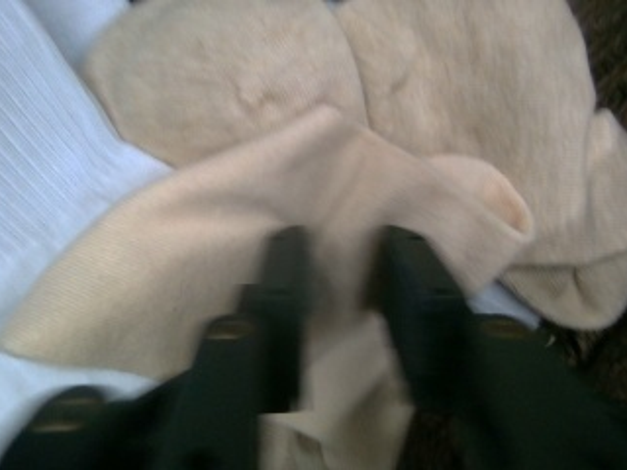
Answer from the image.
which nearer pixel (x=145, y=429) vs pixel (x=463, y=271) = pixel (x=145, y=429)
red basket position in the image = Red basket not found.
